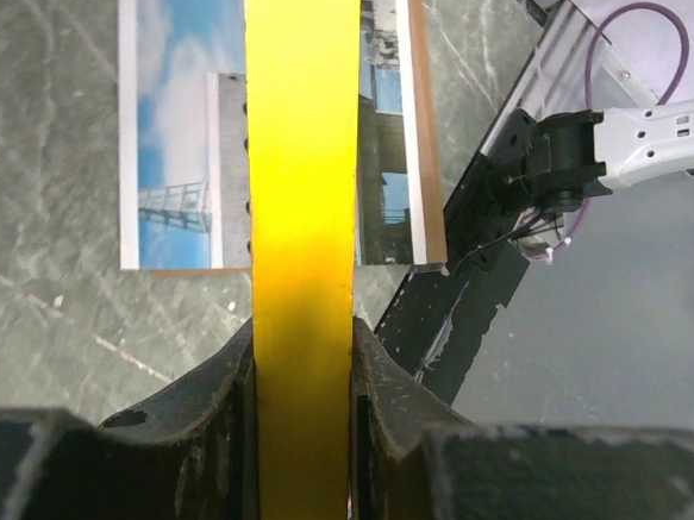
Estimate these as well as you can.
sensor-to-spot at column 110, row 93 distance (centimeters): 45
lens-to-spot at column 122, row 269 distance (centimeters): 43
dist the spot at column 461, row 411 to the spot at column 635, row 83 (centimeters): 52
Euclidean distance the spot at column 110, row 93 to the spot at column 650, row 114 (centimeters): 46
